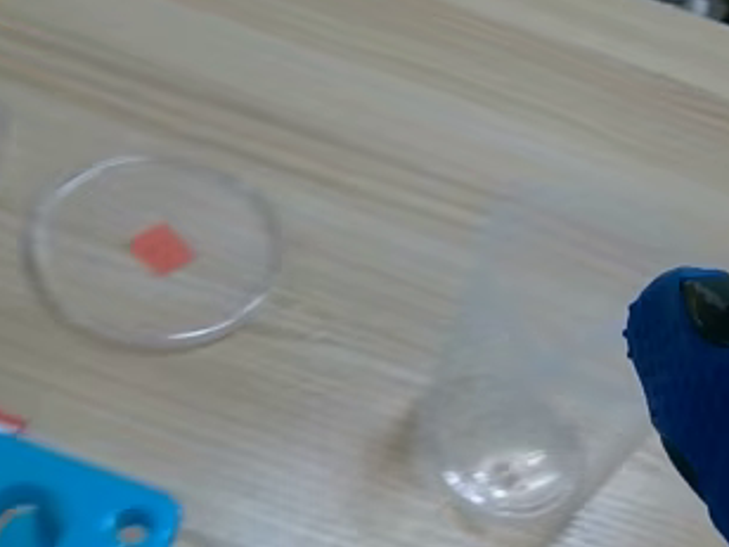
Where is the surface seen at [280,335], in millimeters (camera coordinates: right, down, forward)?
(-31, 23, 341)

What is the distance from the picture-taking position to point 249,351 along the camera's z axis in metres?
0.333

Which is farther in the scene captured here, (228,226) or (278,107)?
(278,107)

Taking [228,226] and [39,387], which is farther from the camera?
[228,226]

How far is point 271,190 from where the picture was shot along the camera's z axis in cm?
38.4

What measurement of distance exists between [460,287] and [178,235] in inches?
4.45

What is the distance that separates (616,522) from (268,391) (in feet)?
0.425

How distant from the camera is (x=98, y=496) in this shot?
8.36 inches

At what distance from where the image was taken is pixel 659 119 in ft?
1.564

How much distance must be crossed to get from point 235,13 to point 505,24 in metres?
0.146

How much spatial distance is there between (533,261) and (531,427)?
50 mm

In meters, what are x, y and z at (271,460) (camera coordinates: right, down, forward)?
(-0.031, 0.062, 0.308)

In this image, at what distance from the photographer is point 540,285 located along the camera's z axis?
274 millimetres

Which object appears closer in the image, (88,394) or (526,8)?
(88,394)

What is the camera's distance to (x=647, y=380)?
116mm

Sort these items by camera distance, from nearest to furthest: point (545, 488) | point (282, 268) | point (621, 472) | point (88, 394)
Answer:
1. point (545, 488)
2. point (88, 394)
3. point (621, 472)
4. point (282, 268)

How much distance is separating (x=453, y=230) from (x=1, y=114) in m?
0.192

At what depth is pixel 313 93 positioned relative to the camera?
0.428m

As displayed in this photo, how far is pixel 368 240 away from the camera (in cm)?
37.9

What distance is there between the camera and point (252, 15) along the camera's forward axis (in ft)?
1.491

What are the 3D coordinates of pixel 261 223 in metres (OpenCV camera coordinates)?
(-0.041, -0.020, 0.371)

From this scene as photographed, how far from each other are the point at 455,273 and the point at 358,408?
0.262ft

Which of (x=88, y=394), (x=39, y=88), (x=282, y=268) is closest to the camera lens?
(x=88, y=394)
